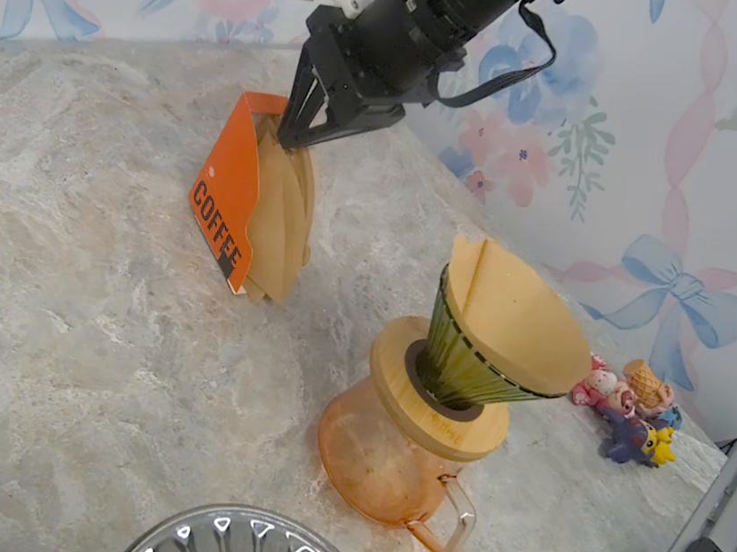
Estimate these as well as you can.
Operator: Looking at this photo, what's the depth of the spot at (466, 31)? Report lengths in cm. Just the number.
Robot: 36.3
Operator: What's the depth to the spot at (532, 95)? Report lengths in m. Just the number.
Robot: 0.846
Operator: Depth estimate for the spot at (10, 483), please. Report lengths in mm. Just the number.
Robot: 312
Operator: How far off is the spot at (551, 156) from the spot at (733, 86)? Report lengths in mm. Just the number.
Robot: 191
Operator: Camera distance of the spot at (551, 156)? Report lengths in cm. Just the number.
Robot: 84.7
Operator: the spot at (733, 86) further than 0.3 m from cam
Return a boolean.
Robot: True
